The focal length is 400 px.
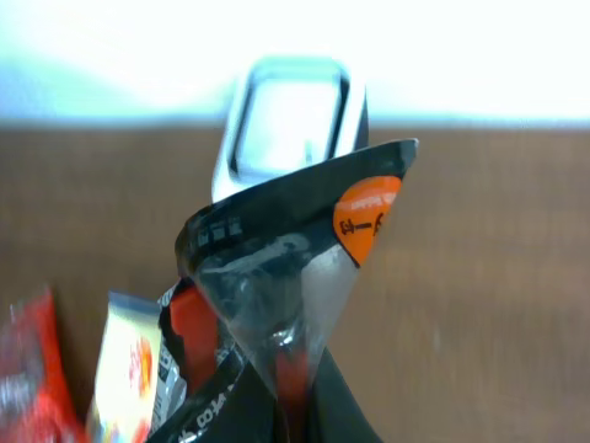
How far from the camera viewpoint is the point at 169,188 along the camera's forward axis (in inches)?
14.44

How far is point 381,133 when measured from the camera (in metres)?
0.342

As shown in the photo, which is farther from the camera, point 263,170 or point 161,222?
point 161,222

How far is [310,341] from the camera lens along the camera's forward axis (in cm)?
7.8

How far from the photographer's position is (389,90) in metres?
0.316

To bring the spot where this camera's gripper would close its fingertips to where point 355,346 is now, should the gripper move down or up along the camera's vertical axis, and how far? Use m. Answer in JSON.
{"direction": "down", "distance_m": 0.046}

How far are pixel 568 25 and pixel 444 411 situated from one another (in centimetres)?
24.4

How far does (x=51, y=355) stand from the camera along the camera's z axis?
28.4 centimetres

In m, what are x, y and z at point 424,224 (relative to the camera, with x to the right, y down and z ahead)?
(0.094, 0.002, 0.291)

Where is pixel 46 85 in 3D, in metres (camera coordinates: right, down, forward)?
(-0.258, -0.141, 0.405)

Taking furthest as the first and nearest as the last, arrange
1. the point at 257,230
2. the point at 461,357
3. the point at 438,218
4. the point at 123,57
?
the point at 123,57 → the point at 438,218 → the point at 461,357 → the point at 257,230

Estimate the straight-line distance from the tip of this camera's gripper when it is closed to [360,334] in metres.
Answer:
0.178

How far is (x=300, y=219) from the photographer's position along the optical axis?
82 mm

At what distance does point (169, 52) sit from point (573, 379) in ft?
1.196

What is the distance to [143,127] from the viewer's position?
419 millimetres

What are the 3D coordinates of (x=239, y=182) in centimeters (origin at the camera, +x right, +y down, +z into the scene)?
(-3.7, -2.5, 26.1)

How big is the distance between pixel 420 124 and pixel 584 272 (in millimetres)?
161

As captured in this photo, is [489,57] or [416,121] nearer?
[489,57]

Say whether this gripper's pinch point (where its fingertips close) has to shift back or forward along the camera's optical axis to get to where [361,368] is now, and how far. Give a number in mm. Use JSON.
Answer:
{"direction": "forward", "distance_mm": 157}

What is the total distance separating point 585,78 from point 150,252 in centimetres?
34.9

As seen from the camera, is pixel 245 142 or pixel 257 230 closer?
pixel 257 230

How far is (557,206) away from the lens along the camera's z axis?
0.276 metres

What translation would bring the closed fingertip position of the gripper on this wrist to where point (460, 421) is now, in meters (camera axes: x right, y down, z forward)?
(0.095, 0.079, 0.131)

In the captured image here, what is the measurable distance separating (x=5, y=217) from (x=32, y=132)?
0.120 meters

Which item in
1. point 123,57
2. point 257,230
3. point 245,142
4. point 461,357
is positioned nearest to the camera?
point 257,230

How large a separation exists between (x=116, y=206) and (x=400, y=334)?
10.85 inches

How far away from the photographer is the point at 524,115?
30.8 cm
